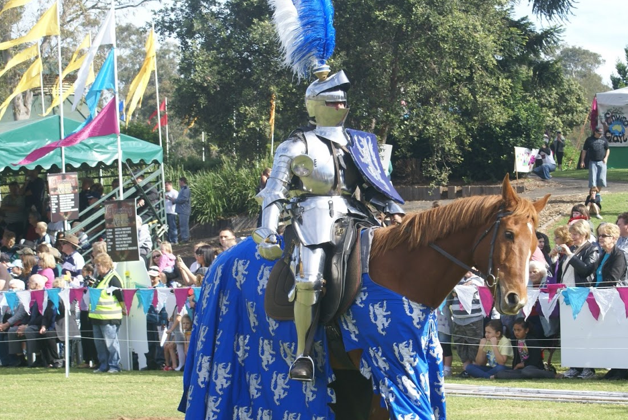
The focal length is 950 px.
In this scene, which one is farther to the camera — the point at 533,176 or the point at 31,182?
the point at 533,176

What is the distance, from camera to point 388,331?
566cm

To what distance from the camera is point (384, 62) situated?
87.0 ft

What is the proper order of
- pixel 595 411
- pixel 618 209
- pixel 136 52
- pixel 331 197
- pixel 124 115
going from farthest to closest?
pixel 136 52, pixel 124 115, pixel 618 209, pixel 595 411, pixel 331 197

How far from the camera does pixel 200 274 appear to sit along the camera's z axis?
14.8 metres

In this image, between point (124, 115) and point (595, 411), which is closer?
point (595, 411)

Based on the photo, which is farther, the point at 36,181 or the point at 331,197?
the point at 36,181

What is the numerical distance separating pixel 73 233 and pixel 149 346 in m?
7.23

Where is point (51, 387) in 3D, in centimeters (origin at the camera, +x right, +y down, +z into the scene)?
(-353, 240, 1287)

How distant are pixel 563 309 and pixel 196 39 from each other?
20.9m

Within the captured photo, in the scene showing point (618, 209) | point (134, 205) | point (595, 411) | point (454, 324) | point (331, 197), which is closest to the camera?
point (331, 197)

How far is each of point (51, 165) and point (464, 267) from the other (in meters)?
17.6

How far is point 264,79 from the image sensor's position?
91.5ft

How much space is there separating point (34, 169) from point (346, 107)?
19.4m

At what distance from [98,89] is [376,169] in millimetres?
15081

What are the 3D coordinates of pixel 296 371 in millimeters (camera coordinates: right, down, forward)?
(-105, 988, 5777)

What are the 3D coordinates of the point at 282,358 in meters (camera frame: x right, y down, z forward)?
(-0.21, 0.99, 6.26)

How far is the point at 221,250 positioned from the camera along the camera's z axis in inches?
551

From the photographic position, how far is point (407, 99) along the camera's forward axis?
1079 inches

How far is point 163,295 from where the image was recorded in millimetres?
14786

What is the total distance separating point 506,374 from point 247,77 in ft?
60.2

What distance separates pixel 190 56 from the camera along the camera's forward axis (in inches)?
1176

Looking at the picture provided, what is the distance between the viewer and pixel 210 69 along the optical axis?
94.7 feet
